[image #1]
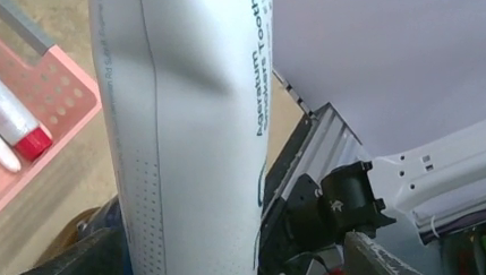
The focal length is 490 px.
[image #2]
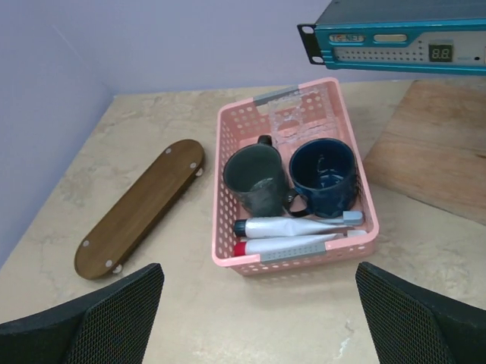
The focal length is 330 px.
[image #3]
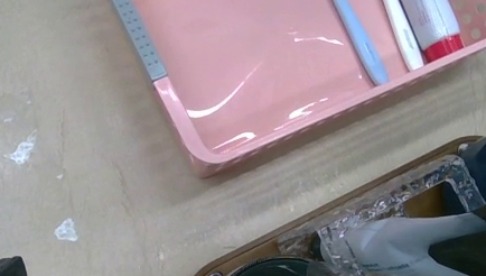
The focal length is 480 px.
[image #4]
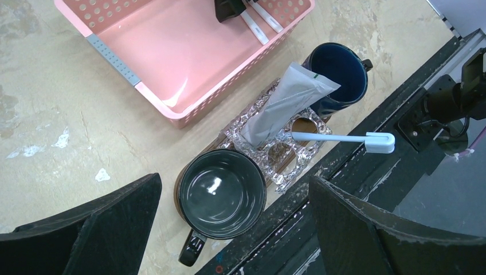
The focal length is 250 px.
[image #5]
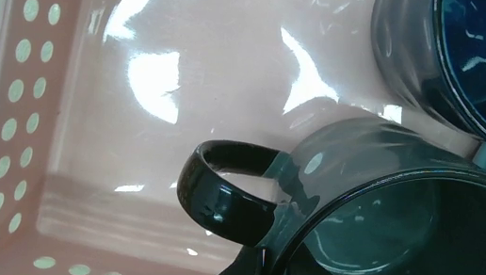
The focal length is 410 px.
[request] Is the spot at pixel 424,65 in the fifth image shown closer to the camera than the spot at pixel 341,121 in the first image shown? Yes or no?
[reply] yes
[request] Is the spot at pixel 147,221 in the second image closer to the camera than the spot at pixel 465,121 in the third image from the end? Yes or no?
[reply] no
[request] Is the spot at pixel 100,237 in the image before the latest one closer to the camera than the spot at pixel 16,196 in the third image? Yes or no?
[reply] yes
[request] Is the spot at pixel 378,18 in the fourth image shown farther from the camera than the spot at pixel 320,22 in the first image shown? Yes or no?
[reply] no
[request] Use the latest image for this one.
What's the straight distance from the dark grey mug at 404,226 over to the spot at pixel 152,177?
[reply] roughly 12.1cm
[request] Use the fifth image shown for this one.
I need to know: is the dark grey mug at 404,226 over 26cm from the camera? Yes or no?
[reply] no
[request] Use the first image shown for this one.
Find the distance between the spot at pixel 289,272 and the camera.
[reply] roughly 60.1cm
